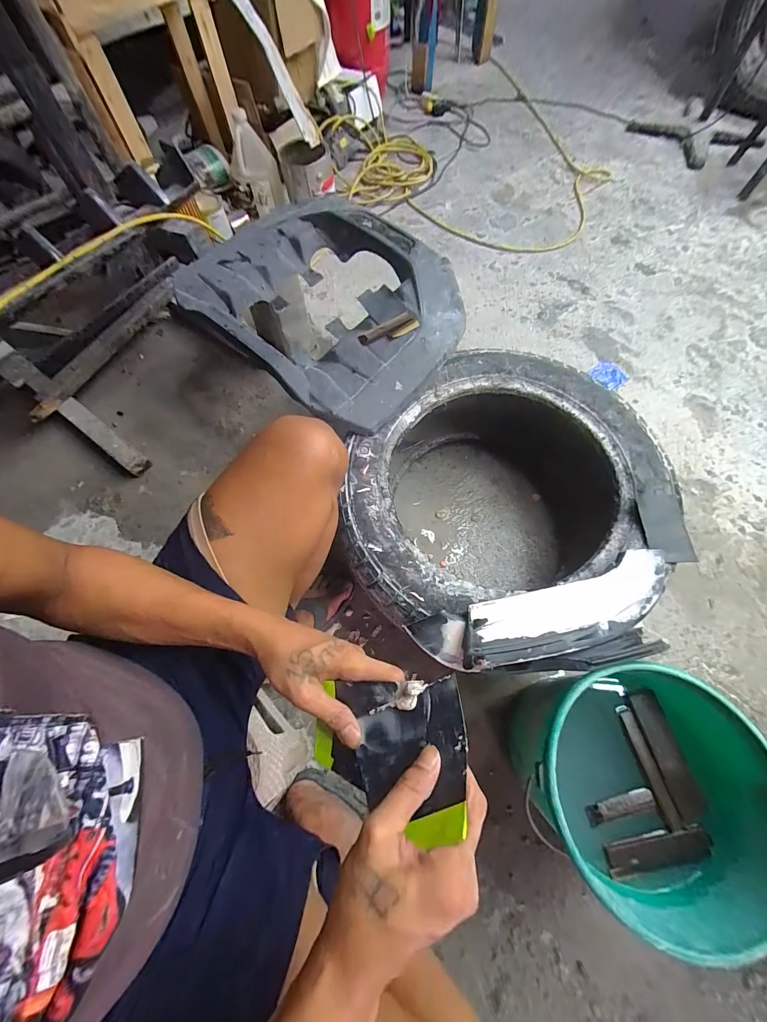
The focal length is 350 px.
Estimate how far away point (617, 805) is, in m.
0.475
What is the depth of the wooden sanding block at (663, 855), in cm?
45.4
